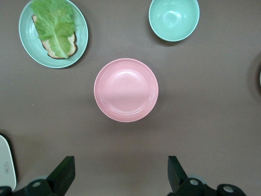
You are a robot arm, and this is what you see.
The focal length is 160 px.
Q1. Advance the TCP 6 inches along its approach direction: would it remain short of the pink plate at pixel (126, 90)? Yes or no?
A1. Yes

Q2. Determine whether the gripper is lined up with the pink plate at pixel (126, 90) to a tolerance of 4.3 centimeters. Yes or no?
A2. No

